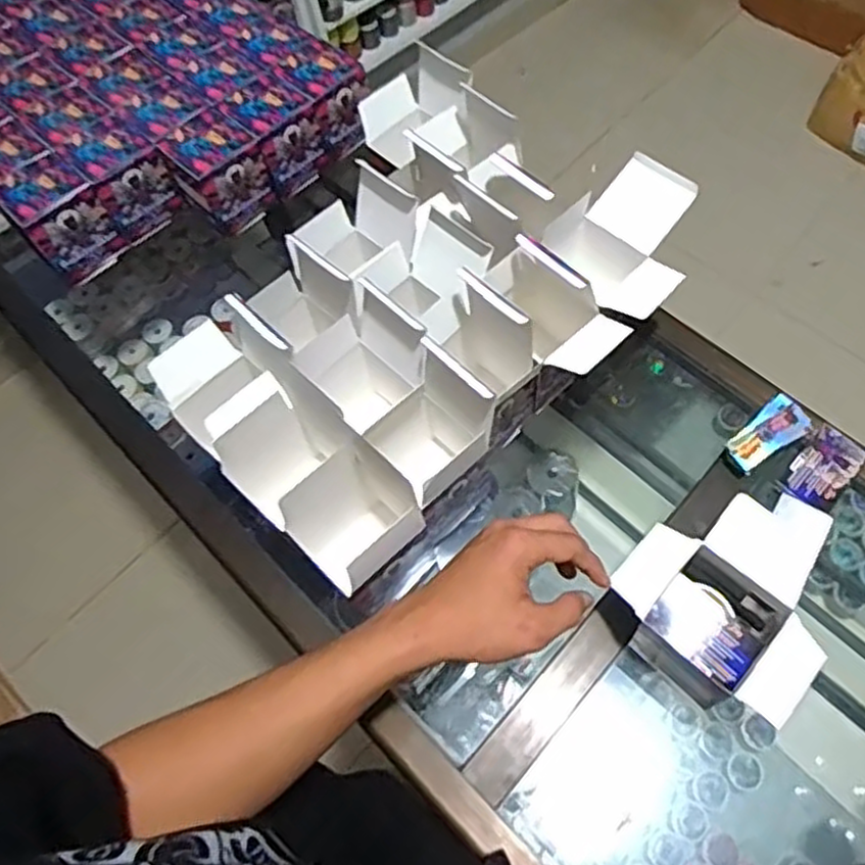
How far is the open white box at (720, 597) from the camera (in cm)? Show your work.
Edge pixels: (782, 495), (781, 728)
Real span ≈ 17.0 cm
Span in pixels = sqrt((782 - 781)^2 + (728 - 495)^2) = 233 px
Focal length ≈ 740 px
Depth = focal length * real span / span in pixels = 740 * 17.0 / 233 = 54.0 cm
